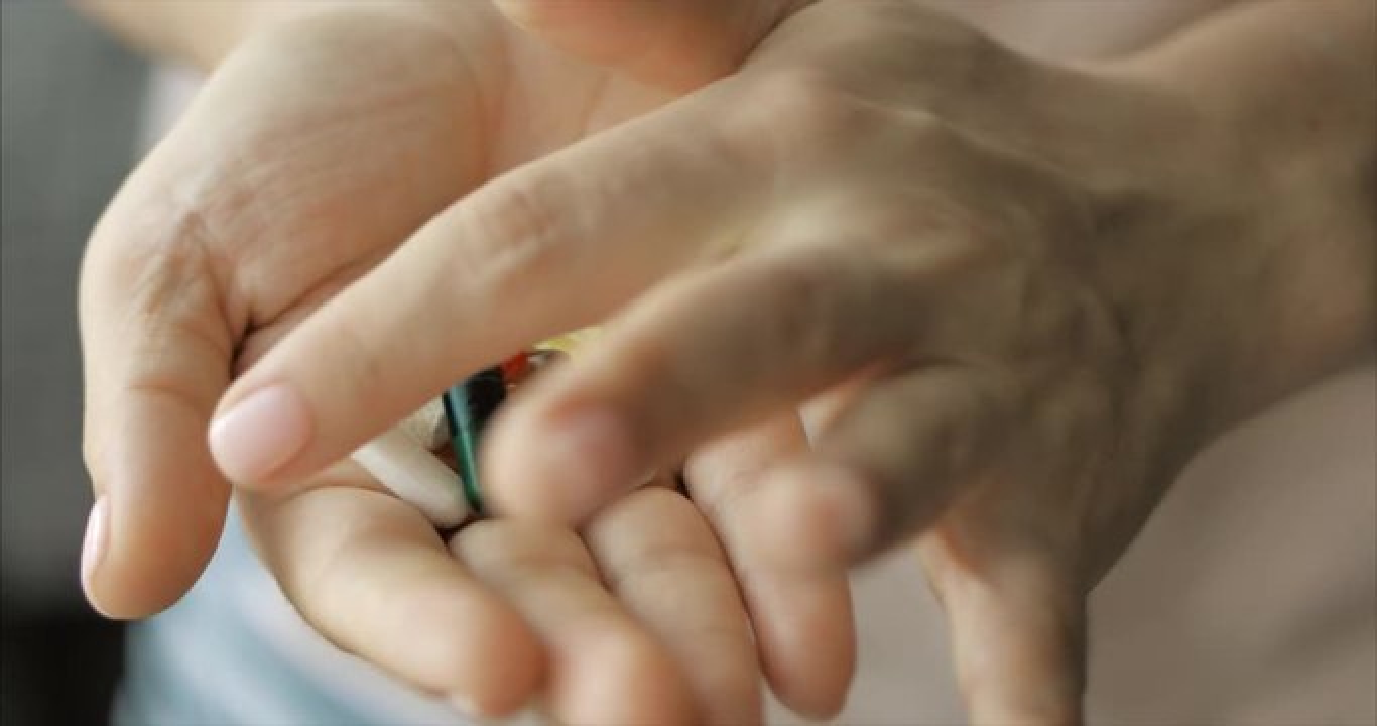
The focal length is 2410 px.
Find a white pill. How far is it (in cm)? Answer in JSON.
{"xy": [416, 476], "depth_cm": 31.1}
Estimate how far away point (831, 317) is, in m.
0.256
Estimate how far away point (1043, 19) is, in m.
0.382
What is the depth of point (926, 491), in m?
0.259
